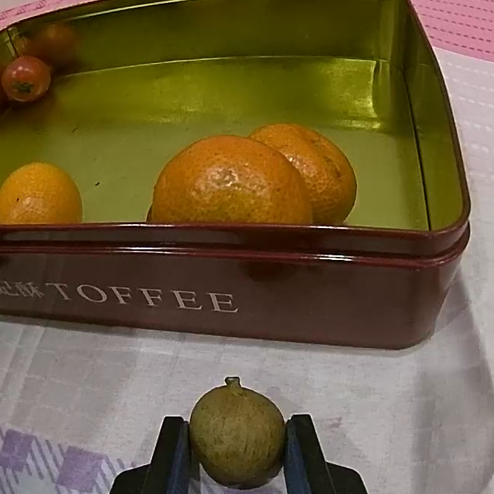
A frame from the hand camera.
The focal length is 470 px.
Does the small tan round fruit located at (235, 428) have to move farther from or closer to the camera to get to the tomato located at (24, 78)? farther
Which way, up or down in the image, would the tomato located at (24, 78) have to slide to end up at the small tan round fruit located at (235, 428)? down
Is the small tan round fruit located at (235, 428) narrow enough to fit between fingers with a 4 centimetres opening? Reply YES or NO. YES
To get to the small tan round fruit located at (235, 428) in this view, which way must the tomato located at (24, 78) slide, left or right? right
